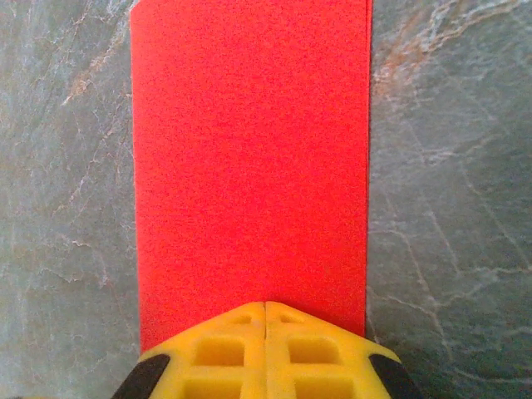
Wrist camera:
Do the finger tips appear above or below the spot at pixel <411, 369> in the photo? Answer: above
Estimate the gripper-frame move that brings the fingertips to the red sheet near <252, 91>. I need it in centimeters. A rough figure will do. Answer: 0 centimetres to the left / 6 centimetres up / 1 centimetre forward
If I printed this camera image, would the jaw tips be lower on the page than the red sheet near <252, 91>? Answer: yes
